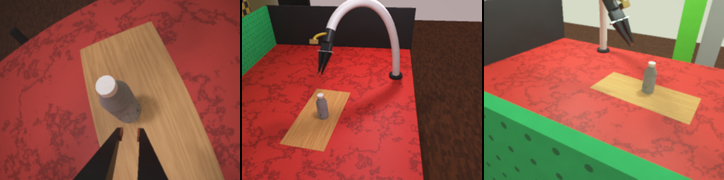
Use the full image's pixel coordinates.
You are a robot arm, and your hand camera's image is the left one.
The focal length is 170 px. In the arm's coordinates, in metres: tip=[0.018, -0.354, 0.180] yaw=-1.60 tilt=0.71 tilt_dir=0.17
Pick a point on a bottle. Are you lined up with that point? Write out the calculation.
Bottle: pixel (118, 99)
Going straight down, the gripper lands at: (154, 144)
Gap right in the image ≈ -0.043 m
Gap up in the image ≈ 0.061 m
Image right, in the arm's axes = (cos(yaw), sin(yaw)) = (cos(-1.60), sin(-1.60)) = (-0.029, -1.000)
Image up, in the arm's axes = (-sin(yaw), cos(yaw)) = (1.000, -0.029)
Move = gap right × image right + gap up × image up = -0.043 × (-0.029, -1.000) + 0.061 × (1.000, -0.029) = (0.062, 0.041) m
Goal = tip + move = (0.018, -0.354) + (0.062, 0.041) = (0.080, -0.313) m
Distance to move = √(0.062² + 0.041²) = 0.074 m
Lined up (within 0.02 m)? 0.074 ≥ 0.02, so no
